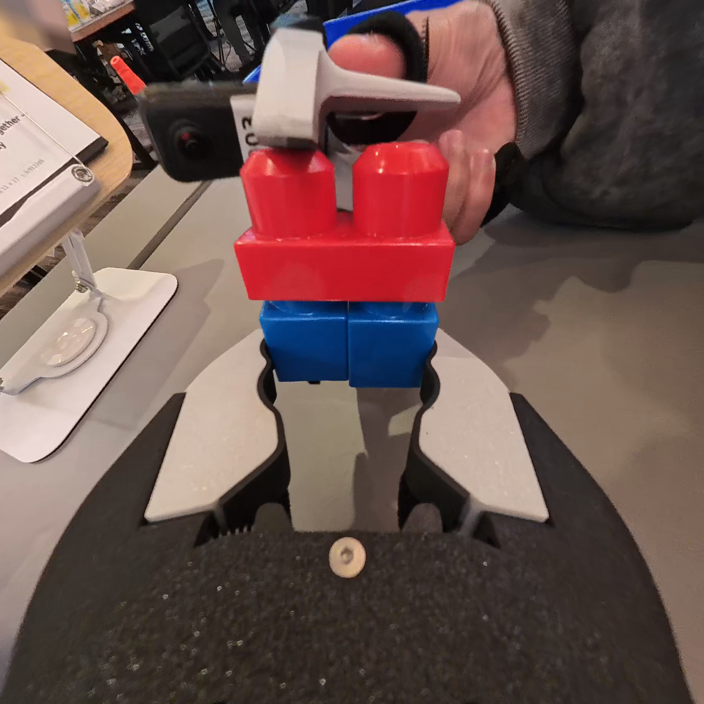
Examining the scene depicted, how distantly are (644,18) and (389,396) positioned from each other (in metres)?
0.239

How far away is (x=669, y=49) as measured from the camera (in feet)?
0.481

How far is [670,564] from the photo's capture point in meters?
0.142

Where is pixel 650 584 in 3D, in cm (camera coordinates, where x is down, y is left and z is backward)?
(3.9, -5.0, -4.9)

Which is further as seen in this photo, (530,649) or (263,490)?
(263,490)

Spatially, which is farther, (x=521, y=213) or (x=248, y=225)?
(x=248, y=225)

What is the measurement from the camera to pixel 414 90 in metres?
0.086

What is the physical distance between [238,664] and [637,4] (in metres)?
0.280

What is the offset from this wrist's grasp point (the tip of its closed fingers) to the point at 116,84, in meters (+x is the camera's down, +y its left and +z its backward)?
(-3.060, 2.702, -3.246)

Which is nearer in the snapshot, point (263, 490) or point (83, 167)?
point (263, 490)

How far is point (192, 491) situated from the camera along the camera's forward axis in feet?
0.205

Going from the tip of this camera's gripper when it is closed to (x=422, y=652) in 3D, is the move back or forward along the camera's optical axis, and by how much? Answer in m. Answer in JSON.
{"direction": "back", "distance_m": 0.104}

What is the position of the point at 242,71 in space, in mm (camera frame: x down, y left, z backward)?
(-2759, 1074, -2907)

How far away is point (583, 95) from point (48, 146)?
0.372 m

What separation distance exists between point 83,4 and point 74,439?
2.914 metres

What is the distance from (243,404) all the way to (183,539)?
36 millimetres

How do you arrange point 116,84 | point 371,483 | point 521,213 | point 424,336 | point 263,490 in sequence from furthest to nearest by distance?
point 116,84 > point 521,213 > point 371,483 > point 424,336 > point 263,490

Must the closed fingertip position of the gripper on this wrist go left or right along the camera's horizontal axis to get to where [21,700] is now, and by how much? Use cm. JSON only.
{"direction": "left", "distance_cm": 4.2}

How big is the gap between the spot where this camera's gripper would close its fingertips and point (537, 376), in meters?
0.142

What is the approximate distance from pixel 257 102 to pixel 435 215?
52 mm

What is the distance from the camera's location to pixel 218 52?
3.342 meters

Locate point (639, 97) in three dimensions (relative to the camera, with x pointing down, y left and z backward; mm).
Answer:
(-138, -156, -160)

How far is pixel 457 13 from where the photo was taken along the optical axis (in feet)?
0.444

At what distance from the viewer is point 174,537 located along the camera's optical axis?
5.5cm

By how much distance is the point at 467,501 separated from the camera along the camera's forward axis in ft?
0.202

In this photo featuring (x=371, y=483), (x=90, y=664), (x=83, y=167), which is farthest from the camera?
(x=83, y=167)

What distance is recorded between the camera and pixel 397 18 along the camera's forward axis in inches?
4.22
